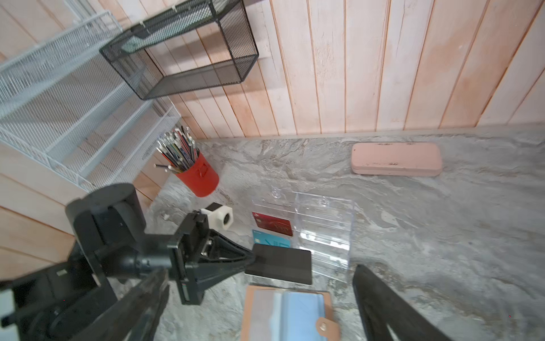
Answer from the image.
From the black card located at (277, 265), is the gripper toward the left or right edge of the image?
left
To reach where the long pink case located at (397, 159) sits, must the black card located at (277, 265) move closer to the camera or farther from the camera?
farther
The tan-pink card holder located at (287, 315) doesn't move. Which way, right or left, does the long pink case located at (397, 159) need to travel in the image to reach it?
left
